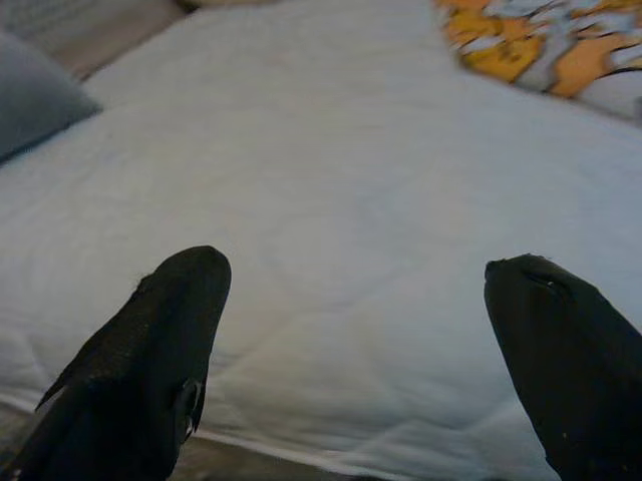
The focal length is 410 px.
- the point at (436,166) depth estimate: 43 centimeters
- the point at (568,194)-the point at (27,120) closer to camera: the point at (568,194)
- the point at (627,331) or the point at (500,234) nearer camera: the point at (627,331)
- lens-to-point at (411,217) distance: 38 centimeters
- estimated depth of the point at (288,352): 32 centimeters
